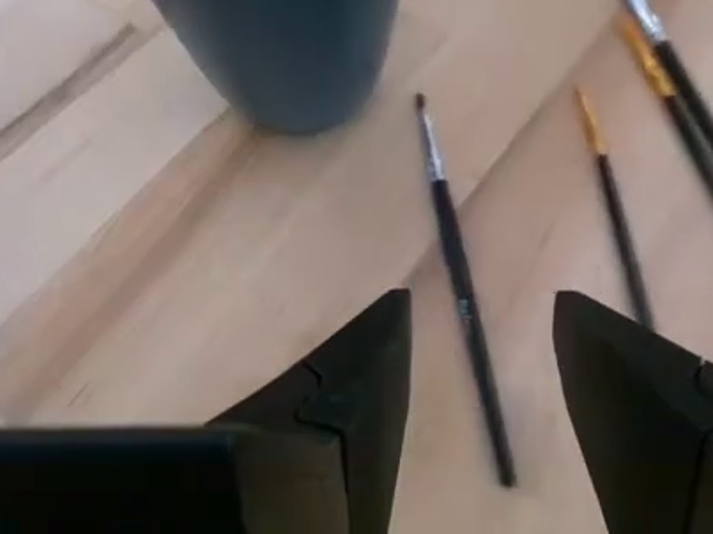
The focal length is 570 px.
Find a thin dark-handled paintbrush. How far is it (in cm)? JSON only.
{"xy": [439, 188], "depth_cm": 21.1}
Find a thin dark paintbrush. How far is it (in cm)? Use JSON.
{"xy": [655, 75], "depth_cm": 23.7}
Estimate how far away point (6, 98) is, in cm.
20.5
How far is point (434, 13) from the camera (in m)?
0.237
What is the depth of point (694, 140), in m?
0.230
